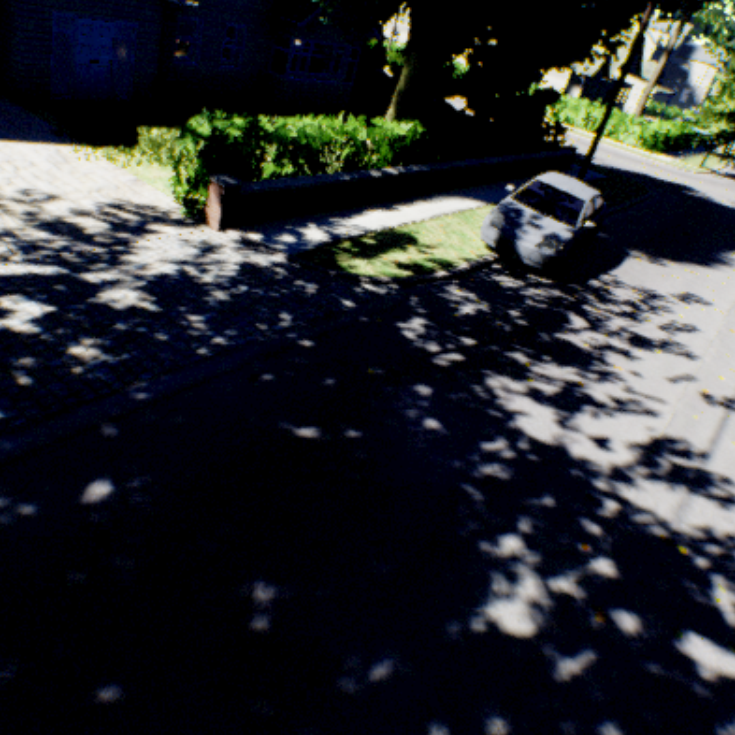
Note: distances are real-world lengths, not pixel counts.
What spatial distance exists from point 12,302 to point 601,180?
23175 mm

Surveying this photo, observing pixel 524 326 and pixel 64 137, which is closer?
pixel 524 326

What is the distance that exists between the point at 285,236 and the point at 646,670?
8.50m

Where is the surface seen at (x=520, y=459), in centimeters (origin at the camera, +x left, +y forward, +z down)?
(-183, 751, 103)

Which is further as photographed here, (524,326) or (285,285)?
(524,326)

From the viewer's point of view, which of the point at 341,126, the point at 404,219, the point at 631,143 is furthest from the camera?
the point at 631,143

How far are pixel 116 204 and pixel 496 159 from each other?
41.9 feet

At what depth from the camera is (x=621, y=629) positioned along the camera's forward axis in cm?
587

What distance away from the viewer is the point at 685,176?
31.8 m

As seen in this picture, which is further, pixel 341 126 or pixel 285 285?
pixel 341 126

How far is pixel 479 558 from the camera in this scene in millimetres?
6085

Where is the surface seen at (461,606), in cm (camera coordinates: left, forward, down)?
(-80, 559, 201)

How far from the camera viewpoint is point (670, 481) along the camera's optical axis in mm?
7935

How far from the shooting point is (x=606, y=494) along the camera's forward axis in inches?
291

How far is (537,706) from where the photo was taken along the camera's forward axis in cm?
506

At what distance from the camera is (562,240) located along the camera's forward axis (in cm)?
1269

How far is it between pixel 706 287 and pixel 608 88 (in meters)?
49.4

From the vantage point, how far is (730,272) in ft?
56.5

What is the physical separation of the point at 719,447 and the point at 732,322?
6.01 m

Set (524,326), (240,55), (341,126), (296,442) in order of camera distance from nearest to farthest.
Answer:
(296,442)
(524,326)
(341,126)
(240,55)

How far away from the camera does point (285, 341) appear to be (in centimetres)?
827

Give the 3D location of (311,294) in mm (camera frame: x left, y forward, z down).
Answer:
(920, 9574, -1233)

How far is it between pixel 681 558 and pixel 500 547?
2122mm
